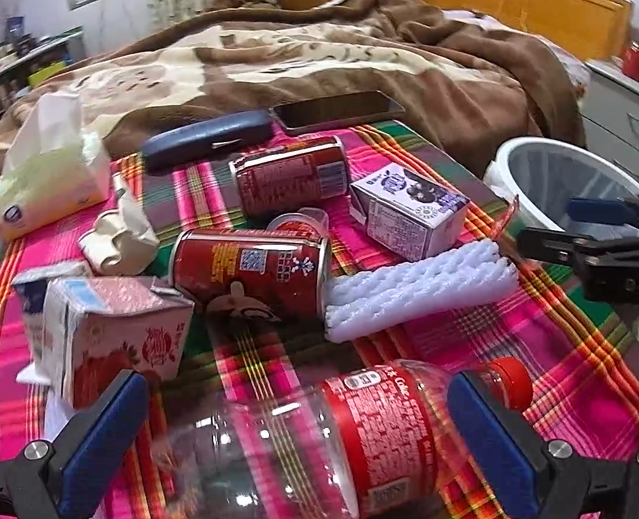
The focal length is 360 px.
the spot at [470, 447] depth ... 9cm
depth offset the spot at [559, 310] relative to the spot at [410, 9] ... -94cm
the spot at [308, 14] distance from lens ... 130cm
